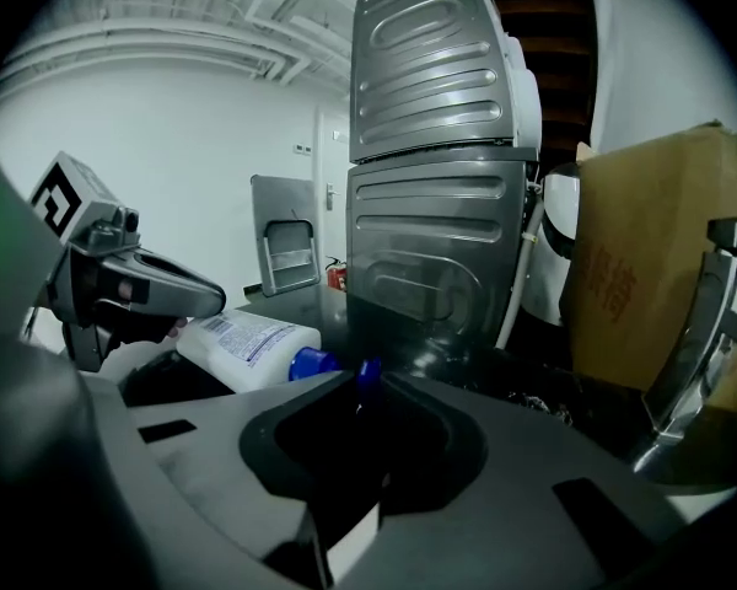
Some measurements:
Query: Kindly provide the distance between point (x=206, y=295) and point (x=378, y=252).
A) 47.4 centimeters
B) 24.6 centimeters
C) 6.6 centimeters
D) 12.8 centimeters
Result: A)
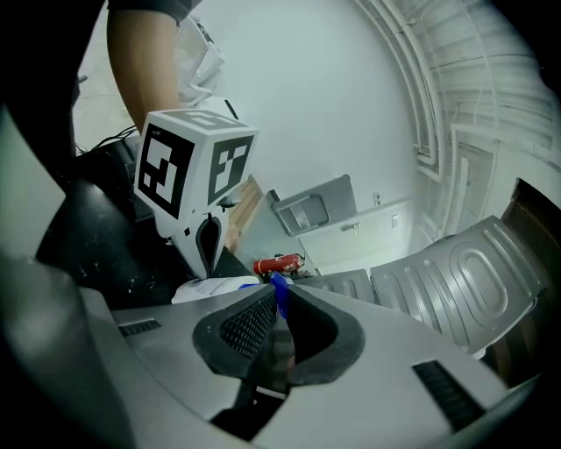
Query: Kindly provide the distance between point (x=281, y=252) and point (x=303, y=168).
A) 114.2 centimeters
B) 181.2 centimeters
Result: A)
